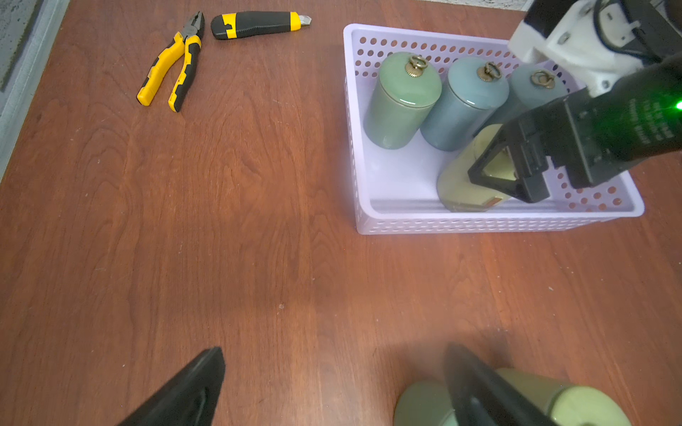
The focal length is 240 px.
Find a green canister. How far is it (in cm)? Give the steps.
Location: (408, 87)
Opposite edges: (373, 93), (430, 110)
Apparent size = sqrt((430 - 373)^2 + (110 - 93)^2) = 59 px
Actual size ≈ 7.3 cm
Depth = focal length * actual size / apparent size = 240 * 7.3 / 59 = 29.7 cm
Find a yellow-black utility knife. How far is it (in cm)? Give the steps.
Location: (242, 24)
Opposite edges: (211, 28), (308, 16)
Apparent size = sqrt((308 - 211)^2 + (28 - 16)^2) = 98 px
Actual size ≈ 15.9 cm
Depth = focal length * actual size / apparent size = 240 * 15.9 / 98 = 38.9 cm
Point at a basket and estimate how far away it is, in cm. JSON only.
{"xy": [408, 188], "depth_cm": 33.8}
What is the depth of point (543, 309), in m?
0.311
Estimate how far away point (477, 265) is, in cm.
31.7
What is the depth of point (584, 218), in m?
0.267
